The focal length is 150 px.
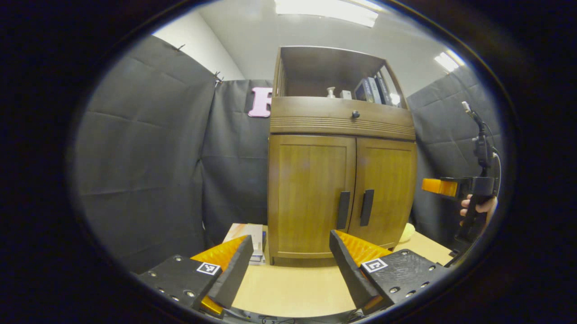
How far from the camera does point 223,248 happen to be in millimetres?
106

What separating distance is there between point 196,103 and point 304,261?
1.361m

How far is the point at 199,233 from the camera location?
2.506 ft

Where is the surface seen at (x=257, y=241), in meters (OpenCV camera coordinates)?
(-0.137, 0.399, 0.554)

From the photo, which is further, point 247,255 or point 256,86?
point 256,86

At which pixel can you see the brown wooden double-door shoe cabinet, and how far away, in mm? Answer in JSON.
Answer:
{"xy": [341, 180], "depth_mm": 452}

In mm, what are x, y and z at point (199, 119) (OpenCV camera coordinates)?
(-665, -390, 898)

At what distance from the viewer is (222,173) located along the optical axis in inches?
38.43

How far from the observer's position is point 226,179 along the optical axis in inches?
38.50

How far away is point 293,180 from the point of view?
465 millimetres

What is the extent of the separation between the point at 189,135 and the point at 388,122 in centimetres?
113.1

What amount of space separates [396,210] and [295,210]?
419mm

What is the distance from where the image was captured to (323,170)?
1.500ft

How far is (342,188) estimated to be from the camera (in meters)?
0.452

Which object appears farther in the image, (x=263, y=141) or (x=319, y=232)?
(x=263, y=141)

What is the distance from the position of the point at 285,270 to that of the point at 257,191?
0.648 metres

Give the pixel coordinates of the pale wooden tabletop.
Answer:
(293, 288)

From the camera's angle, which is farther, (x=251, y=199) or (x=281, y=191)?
(x=251, y=199)

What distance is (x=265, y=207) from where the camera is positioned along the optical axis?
1007 millimetres
